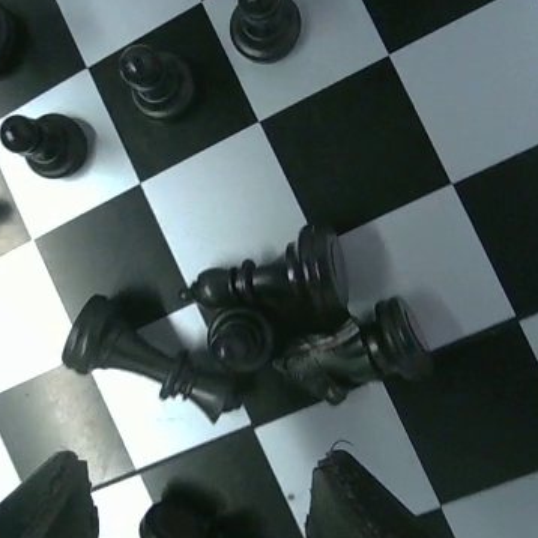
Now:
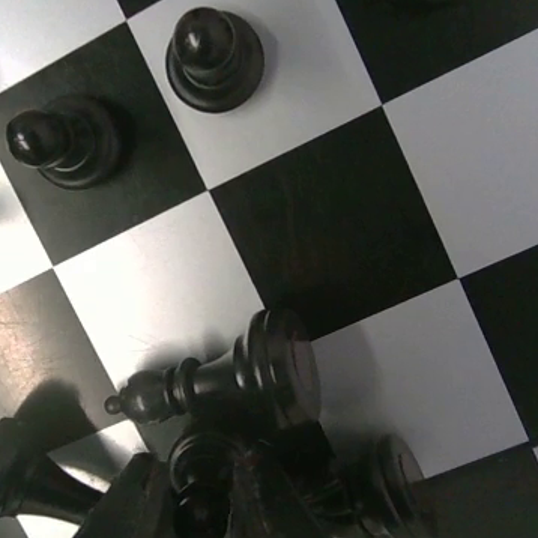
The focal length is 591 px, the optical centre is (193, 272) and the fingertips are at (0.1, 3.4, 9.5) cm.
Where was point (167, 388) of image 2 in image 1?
[231, 281]
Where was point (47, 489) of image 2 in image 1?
[127, 348]
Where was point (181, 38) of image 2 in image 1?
out of view
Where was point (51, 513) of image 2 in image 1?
[130, 367]
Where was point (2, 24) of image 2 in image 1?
[111, 8]
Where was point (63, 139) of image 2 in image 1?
[158, 69]
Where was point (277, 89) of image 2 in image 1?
[310, 45]
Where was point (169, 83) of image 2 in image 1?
[231, 42]
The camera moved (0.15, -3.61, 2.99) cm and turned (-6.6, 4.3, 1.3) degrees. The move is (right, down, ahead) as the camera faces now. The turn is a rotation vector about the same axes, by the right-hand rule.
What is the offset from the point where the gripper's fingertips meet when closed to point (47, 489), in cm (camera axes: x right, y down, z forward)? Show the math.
Same point in image 1: (127, 348)
Lens distortion: small
Without the rotation = (127, 348) rotated by (6.6, -4.3, -1.3) degrees = (83, 282)
Parallax in y = 282 - 489 = -207 px
Pixels from centre = 282 - 272 = 10 px
Depth = (focal length * move down - pixels from centre * move ahead) / parallax = (591 * (-3.61) - 10 * 2.99) / (-207) = (-2133.51 - 29.9) / (-207) = -2163.41 / (-207) = 10.5 cm
Right of the camera = (x - centre x) * depth / focal length = (47 - 193) * 10.5 / 591 = -2.6 cm
Down from the camera = (y - centre y) * depth / focal length = (489 - 272) * 10.5 / 591 = 3.9 cm
From the fingertips = (right, down, depth) - fingertips = (-2.6, 3.9, 10.5) - (0.1, 3.4, 9.5) = (-2.7, 0.5, 1.0) cm
If I closed now, would that point be between the fingertips? maybe
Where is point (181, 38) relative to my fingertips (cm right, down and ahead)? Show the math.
Same point in image 1: out of view, so can't triangulate
Depth by eye ~ 7.7 cm
Right of the camera = (x - centre x) * depth / focal length = (181 - 193) * 7.7 / 591 = -0.2 cm
Down from the camera = (y - centre y) * depth / focal length = (38 - 272) * 7.7 / 591 = -3.0 cm
From the fingertips = (right, down, depth) - fingertips = (-0.2, -3.0, 7.7) - (0.1, 3.4, 9.5) = (-0.3, -6.4, -1.8) cm
If I closed now, would that point be between the fingertips? no
